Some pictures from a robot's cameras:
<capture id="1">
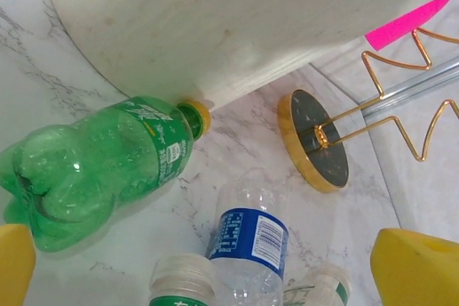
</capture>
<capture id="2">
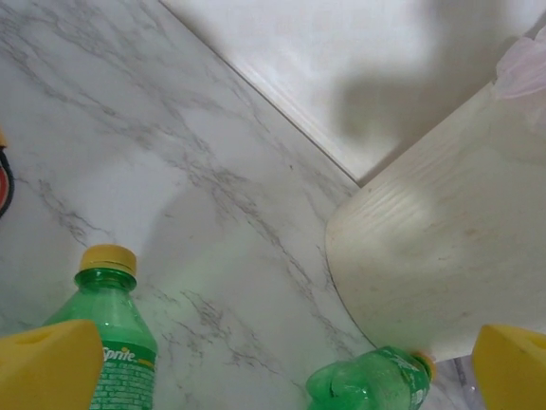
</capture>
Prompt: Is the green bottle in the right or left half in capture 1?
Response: left

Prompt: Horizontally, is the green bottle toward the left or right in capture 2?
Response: right

